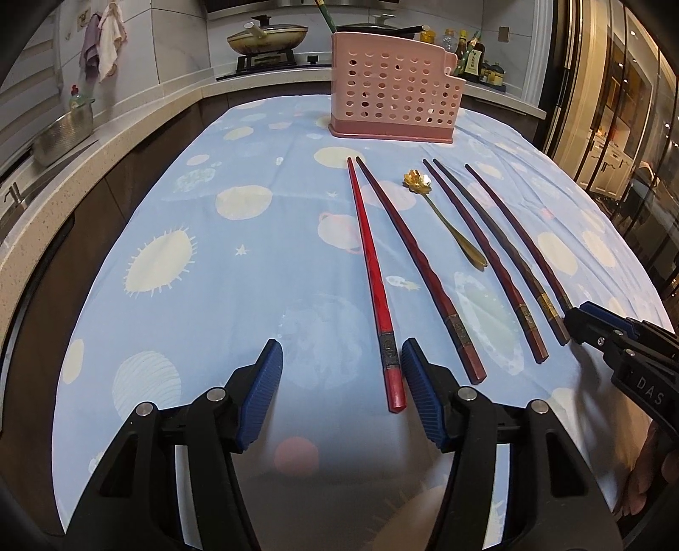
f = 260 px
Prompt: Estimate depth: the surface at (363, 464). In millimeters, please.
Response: Estimated at 88mm.

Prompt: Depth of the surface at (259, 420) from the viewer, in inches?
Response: Approximately 3.2in.

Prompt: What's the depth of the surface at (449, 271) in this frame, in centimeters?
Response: Close to 16.0cm.

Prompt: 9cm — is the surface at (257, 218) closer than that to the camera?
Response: No.

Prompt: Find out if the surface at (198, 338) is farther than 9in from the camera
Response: No.

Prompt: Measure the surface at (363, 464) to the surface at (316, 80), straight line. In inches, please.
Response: They're about 33.2in apart.

